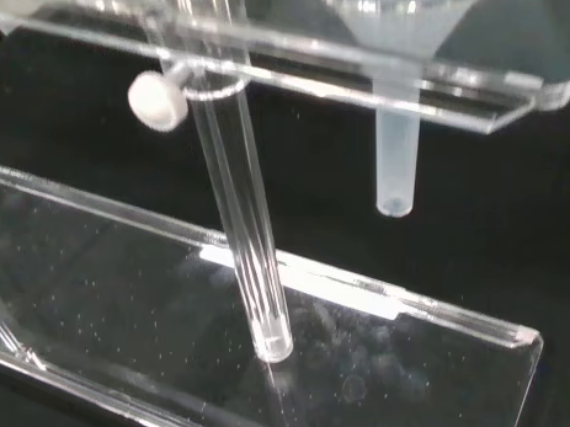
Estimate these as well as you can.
(1) Ignore everything else; how wide is the white screw? Answer in cm. Number only.
Solution: 1.3
(2) Please report the distance between the lens and the white screw. Answer in cm. Number only.
Solution: 18.1
